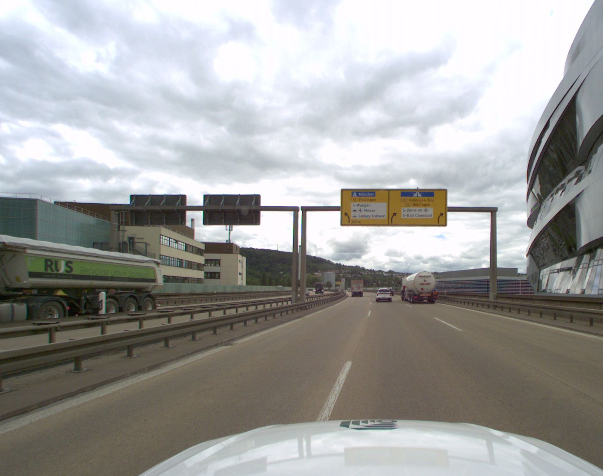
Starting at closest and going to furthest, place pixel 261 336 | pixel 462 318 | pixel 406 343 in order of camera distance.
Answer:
pixel 406 343
pixel 261 336
pixel 462 318

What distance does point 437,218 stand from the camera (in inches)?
995

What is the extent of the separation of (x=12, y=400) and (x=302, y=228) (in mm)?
22733

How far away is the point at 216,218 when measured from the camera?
29.8 m

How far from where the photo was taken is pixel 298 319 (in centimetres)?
1857

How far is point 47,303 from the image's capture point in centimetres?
1482

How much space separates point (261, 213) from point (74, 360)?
21.9 m

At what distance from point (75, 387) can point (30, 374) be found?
50.3 inches

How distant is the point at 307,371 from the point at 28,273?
13.7 m

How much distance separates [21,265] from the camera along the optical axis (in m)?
14.8

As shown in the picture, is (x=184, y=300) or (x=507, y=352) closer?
(x=507, y=352)

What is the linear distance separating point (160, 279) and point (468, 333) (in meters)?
17.2

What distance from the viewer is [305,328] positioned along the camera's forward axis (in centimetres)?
1397

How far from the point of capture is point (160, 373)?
7.00 meters

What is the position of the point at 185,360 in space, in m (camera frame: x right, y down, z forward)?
(-2.54, 2.75, 8.16)

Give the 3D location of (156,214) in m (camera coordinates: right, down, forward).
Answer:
(-11.18, -1.63, 31.03)

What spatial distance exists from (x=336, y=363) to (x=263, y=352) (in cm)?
240

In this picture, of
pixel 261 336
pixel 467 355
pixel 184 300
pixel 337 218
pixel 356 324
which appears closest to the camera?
pixel 467 355

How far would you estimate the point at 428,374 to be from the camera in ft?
18.4

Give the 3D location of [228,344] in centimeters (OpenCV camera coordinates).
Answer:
(-209, 314, 1065)

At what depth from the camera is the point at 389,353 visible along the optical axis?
305 inches

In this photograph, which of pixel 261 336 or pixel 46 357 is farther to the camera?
pixel 261 336

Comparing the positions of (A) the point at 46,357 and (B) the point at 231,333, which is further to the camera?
(B) the point at 231,333
